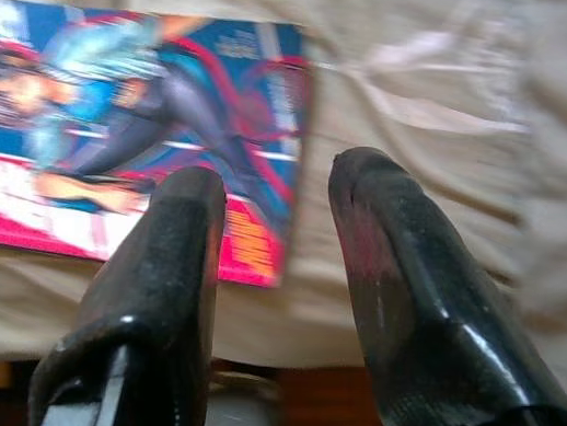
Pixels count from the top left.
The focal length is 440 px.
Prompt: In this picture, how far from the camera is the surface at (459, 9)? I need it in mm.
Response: 264 mm

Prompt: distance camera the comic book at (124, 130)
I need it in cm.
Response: 25.5 cm

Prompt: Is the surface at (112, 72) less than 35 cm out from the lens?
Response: yes

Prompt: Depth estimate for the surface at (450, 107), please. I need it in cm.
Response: 25.6 cm

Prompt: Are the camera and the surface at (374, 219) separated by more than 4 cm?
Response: yes

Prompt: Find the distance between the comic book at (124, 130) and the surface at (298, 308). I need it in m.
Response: 0.146 m

